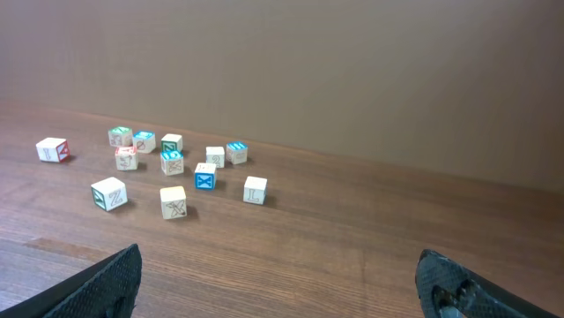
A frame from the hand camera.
(1) If a caption for this image read 'the blue-faced cube at pixel column 204, row 172 is on the right, the whitish double block at pixel column 108, row 189 is on the left', would the caption contain an error?
Solution: no
(2) Dragging the mouse pointer from the blue-faced cube at pixel column 204, row 172 to the whitish double block at pixel column 108, row 189 in this image, which way would it move, left or right?
Solution: left
